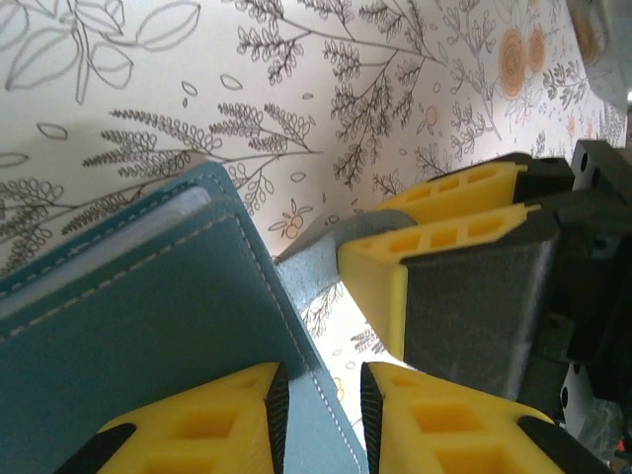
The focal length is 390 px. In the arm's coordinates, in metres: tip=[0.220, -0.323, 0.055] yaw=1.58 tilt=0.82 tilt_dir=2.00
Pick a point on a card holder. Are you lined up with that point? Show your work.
Card holder: pixel (192, 308)
Going straight down, the gripper lands at: (310, 370)
Error right in the picture ≈ -0.029 m
Error up in the picture ≈ 0.023 m
Picture right, in the arm's axes = (cos(yaw), sin(yaw)) = (cos(1.58), sin(1.58)) = (-0.009, 1.000)
Picture up, in the arm's axes = (-sin(yaw), cos(yaw)) = (-1.000, -0.009)
Move = error right × picture right + error up × picture up = -0.029 × (-0.009, 1.000) + 0.023 × (-1.000, -0.009) = (-0.023, -0.029) m
New position = tip + move = (0.220, -0.323) + (-0.023, -0.029) = (0.197, -0.352) m
Length of the move = √((-0.023)² + (-0.029)²) = 0.037 m
Lined up (within 0.02 m)? 0.037 ≥ 0.02, so no
